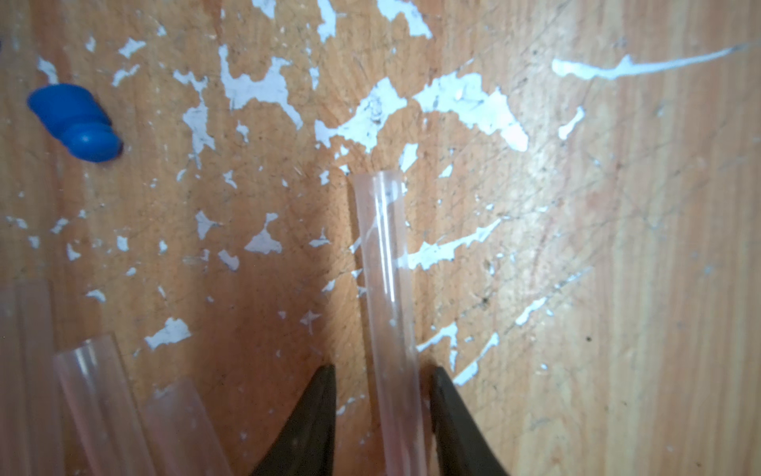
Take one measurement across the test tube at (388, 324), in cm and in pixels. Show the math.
True size ≈ 1.6 cm
Opposite edges: (369, 326), (413, 322)
Size in the image = sqrt((413 - 369)^2 + (326 - 322)^2) = 44 px
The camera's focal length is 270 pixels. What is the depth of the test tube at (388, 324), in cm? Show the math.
Distance from the camera = focal length * true size / size in the image = 270 * 1.6 / 44 = 9.8 cm
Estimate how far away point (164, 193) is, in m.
0.099
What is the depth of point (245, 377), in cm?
10.3
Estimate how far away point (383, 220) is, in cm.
9.2
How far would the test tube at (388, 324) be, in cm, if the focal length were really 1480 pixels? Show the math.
Distance from the camera = focal length * true size / size in the image = 1480 * 1.6 / 44 = 53.8 cm
